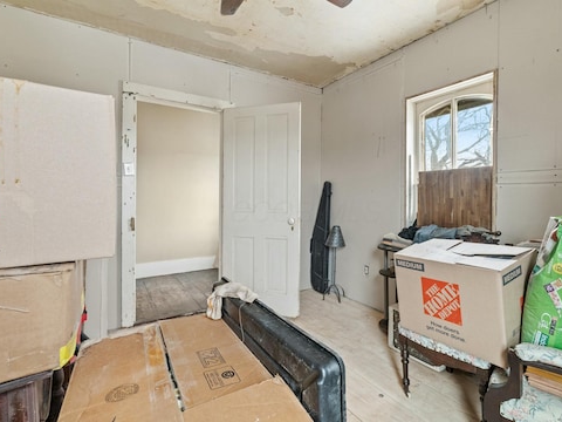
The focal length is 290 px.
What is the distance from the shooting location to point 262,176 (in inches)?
123

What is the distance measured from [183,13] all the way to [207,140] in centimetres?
251

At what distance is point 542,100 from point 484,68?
522 mm

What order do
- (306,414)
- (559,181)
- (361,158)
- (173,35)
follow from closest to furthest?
(306,414) → (559,181) → (173,35) → (361,158)

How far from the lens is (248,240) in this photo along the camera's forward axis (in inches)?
125

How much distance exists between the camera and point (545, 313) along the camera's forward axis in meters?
1.20

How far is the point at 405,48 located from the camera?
2.77 metres

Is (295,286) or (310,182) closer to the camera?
(295,286)

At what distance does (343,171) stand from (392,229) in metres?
1.00

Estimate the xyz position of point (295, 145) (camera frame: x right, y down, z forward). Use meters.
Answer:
(0.16, -0.66, 2.98)

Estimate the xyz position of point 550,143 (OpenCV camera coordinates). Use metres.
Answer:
(1.78, -0.44, 1.79)

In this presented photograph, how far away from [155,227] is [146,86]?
232cm

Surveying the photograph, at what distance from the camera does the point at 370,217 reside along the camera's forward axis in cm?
320

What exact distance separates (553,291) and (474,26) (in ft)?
6.90

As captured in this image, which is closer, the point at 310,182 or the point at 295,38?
the point at 295,38

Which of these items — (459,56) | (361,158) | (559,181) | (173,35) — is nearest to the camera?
(559,181)

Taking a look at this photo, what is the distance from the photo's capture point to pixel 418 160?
2796 millimetres

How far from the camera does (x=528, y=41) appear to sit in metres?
1.89

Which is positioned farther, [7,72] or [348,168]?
[348,168]

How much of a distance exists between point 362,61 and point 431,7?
39.5 inches

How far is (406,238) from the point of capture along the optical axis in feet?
8.49

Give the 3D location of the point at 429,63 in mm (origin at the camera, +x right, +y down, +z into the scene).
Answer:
(1348, -1328, 2555)

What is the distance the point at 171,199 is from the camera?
15.4ft
